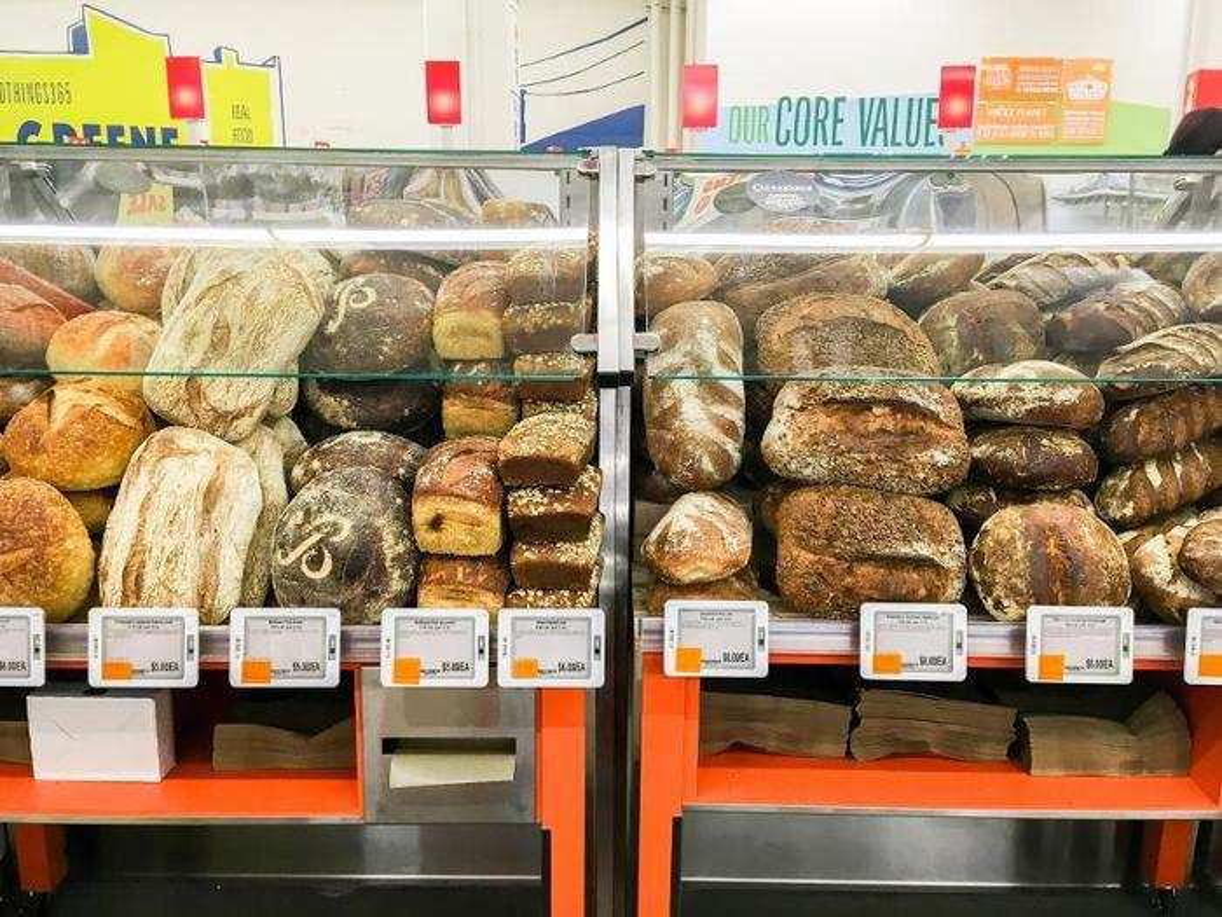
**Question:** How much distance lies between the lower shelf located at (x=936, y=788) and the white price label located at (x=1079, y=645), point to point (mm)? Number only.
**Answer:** 244

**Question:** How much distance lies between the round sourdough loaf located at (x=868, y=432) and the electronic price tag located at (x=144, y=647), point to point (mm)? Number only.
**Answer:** 837

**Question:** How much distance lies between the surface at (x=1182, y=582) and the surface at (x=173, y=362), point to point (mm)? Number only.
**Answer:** 1167

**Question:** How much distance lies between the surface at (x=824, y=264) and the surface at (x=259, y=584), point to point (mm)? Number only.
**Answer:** 798

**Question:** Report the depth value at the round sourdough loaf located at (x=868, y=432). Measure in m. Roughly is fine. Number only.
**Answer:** 1.37

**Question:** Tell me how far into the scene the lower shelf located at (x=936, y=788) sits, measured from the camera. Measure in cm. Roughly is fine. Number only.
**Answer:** 142

